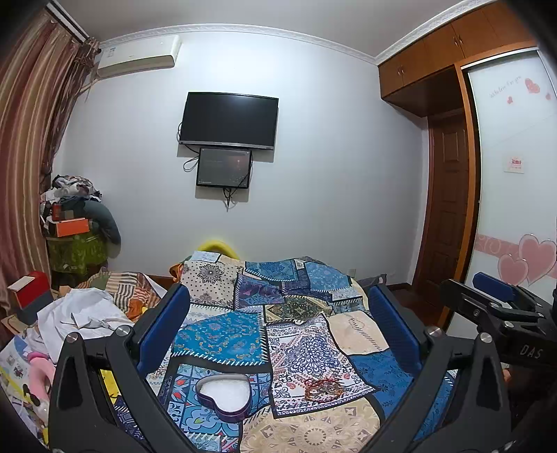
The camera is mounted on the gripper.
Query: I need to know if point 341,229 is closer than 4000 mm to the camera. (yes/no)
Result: yes
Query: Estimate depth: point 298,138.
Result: roughly 166.7 cm
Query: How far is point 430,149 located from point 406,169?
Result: roughly 42.9 cm
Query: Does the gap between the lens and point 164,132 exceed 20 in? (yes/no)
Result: yes
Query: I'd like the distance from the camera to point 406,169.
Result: roughly 193.9 cm
